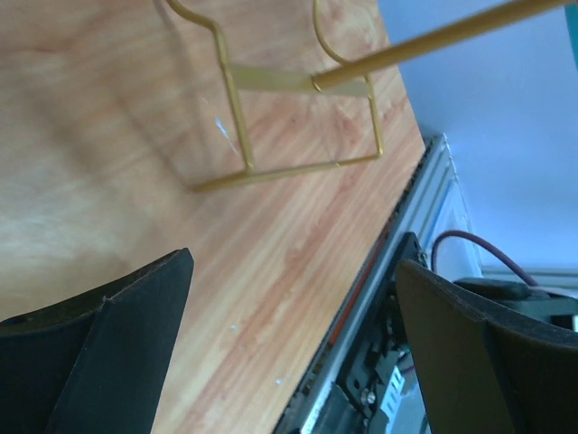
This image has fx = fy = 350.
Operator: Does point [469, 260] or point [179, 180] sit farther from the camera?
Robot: point [469, 260]
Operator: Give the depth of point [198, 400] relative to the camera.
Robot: 19.6 centimeters
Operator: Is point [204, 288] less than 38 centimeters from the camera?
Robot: yep
